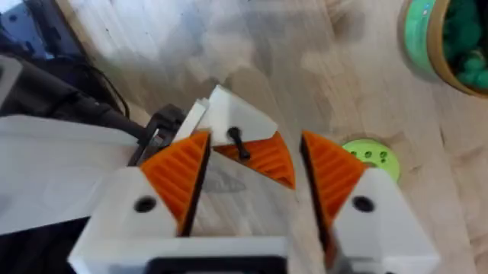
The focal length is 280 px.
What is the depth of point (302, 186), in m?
0.40
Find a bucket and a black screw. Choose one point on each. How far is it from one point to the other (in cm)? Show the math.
Bucket: pixel (428, 53), depth: about 26.0 cm
Black screw: pixel (238, 143), depth: about 20.2 cm
Gap across the image: about 19.4 cm
Depth gap = 26.0 - 20.2 = 5.8 cm
Distance = sqrt(gap across the image^2 + depth gap^2) = sqrt(19.4^2 + 5.8^2) = 20.2 cm
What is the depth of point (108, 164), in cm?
17.0
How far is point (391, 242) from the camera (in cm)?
9.9
